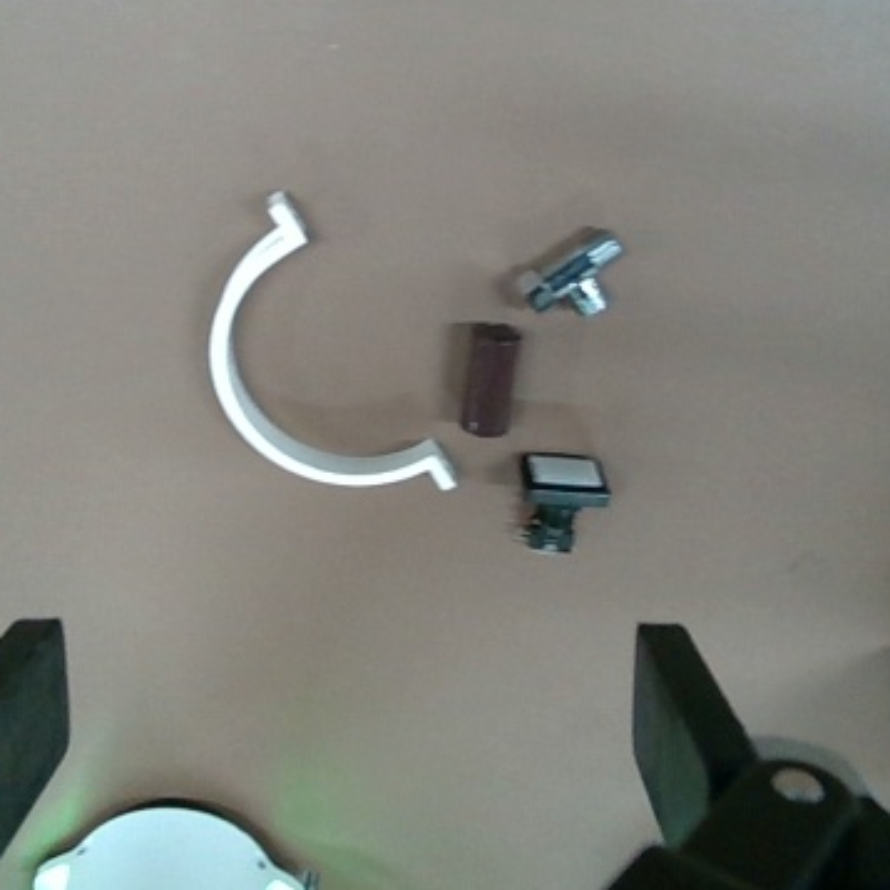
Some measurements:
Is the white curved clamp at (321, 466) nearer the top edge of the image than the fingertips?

yes

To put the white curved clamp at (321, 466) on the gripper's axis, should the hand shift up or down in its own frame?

down

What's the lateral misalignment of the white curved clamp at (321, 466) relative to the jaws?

43 millimetres left

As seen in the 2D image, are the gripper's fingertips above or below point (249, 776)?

above

